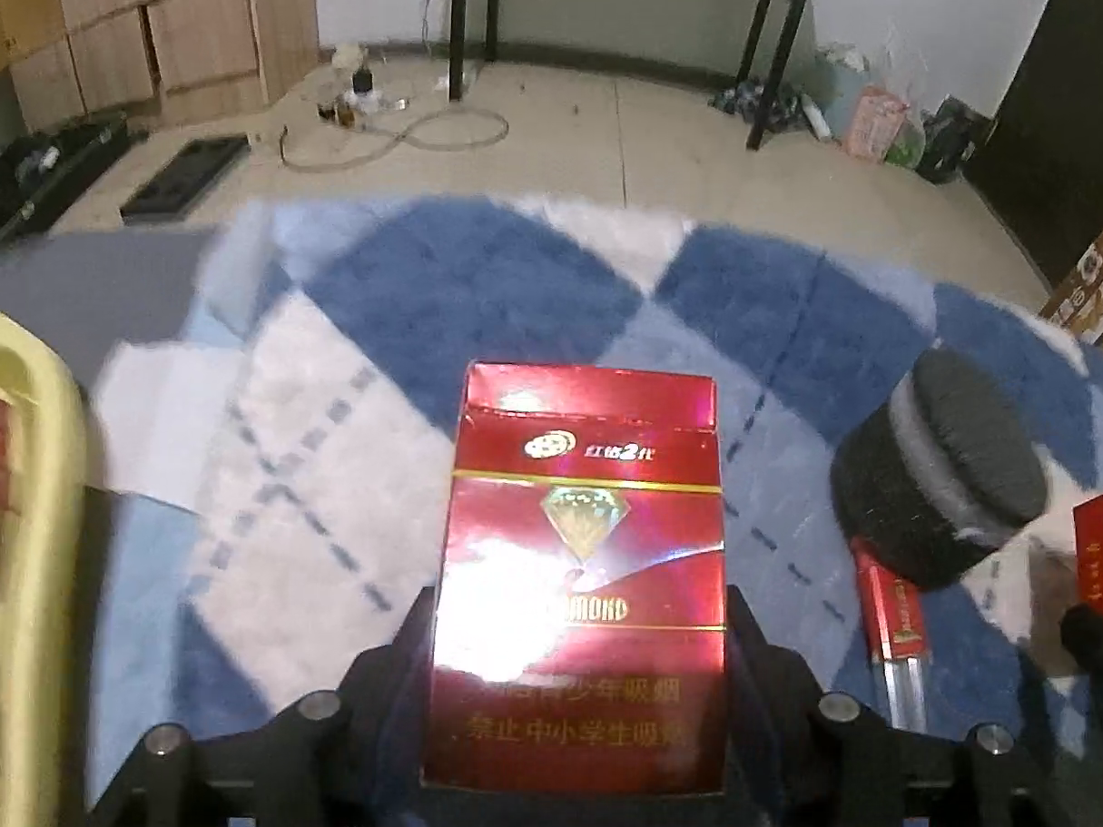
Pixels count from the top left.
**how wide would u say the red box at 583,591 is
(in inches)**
Just about 2.1in.

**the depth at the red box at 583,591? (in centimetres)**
9.9cm.

